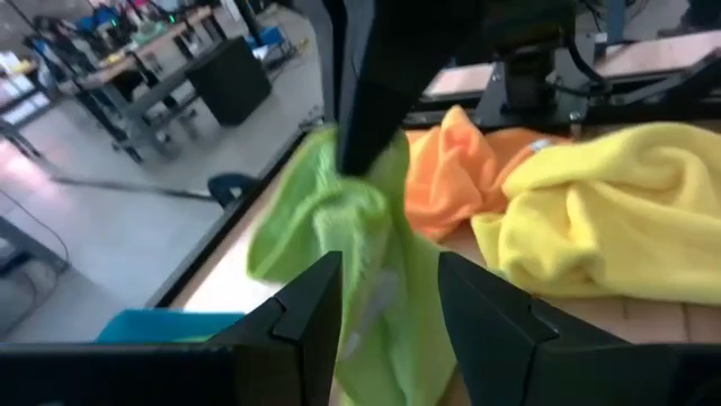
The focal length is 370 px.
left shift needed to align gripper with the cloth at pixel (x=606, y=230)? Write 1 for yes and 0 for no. 0
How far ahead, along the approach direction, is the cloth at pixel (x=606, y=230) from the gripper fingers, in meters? 0.161
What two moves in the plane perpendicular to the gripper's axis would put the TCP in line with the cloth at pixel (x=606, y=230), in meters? 0.178 right; 0.058 down
